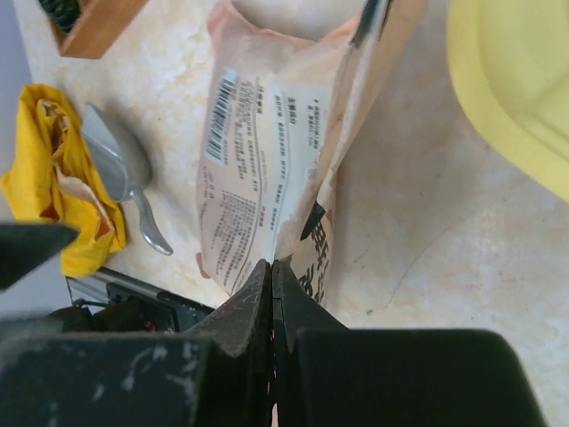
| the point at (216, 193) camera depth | 12 inches |
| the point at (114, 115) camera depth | 19 inches |
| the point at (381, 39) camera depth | 5 inches |
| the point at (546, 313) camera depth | 9 inches |
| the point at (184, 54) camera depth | 14 inches |
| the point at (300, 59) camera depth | 9 inches |
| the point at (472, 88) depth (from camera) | 6 inches |
